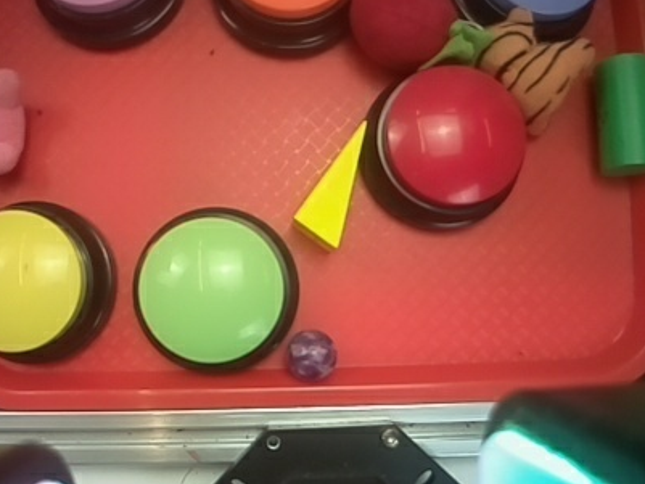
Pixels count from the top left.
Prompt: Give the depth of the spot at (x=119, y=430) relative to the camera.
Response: 26.7 centimeters

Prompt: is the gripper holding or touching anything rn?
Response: No, it doesn't appear to be holding or touching anything.

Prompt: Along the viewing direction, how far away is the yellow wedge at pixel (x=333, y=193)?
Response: 26.5 centimeters

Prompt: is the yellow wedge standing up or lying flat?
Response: lying flat

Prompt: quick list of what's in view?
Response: red tray, colored dome buttons, yellow wedge, purple marbled ball, red ball, green cylinder, striped orange plush, pink object

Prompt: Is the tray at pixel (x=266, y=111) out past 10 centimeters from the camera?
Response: yep

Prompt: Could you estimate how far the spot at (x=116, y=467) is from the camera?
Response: 26.5 centimeters

